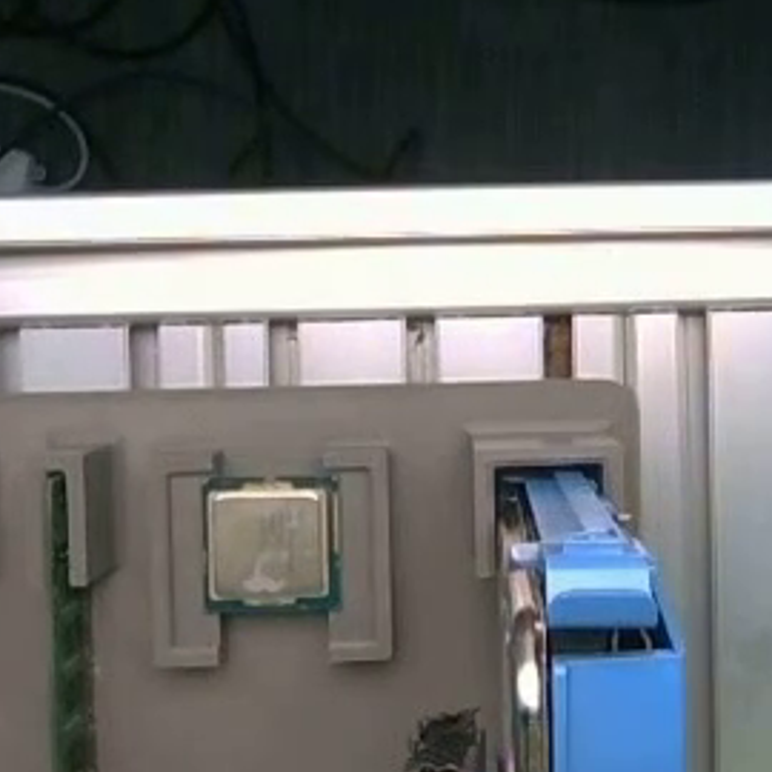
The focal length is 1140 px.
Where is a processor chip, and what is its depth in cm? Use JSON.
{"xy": [267, 524], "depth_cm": 30.6}
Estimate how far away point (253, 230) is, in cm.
32.4
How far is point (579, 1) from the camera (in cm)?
114.7
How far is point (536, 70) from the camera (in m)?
1.145
